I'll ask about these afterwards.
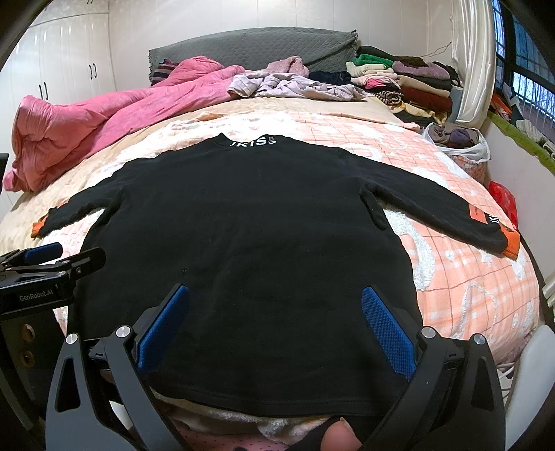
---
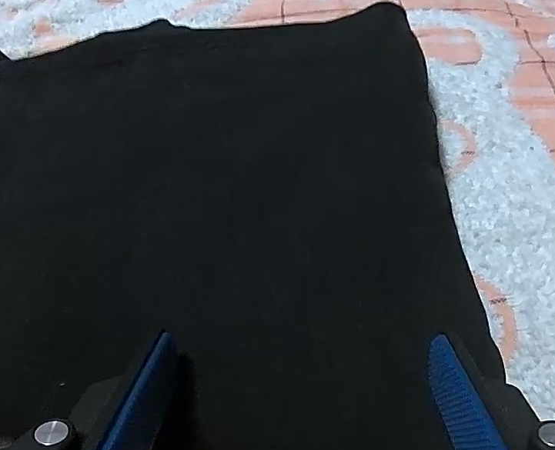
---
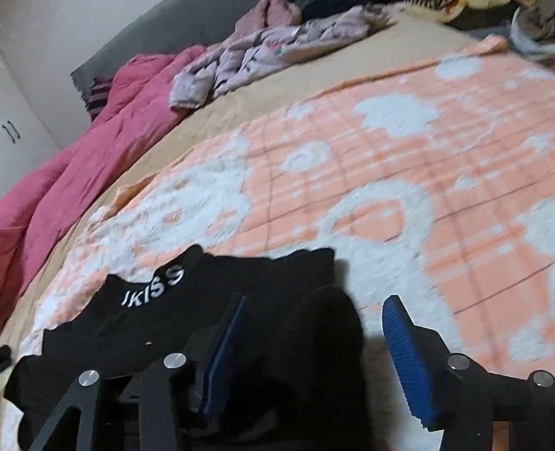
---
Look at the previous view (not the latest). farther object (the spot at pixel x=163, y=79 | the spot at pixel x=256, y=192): the spot at pixel x=163, y=79
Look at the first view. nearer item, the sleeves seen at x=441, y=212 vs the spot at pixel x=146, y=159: the sleeves seen at x=441, y=212
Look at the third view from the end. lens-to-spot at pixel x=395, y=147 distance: 45 cm
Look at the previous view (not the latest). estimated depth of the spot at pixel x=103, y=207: 17 cm
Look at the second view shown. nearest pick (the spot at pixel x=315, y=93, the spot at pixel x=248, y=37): the spot at pixel x=315, y=93
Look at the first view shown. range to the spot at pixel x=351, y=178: 30 cm
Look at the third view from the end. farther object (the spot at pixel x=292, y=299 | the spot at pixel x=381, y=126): the spot at pixel x=381, y=126
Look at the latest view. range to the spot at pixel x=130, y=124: 88 cm
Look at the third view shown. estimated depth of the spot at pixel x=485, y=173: 21 cm
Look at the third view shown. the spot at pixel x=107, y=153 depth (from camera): 83 cm
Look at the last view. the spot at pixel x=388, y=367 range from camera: 15 cm
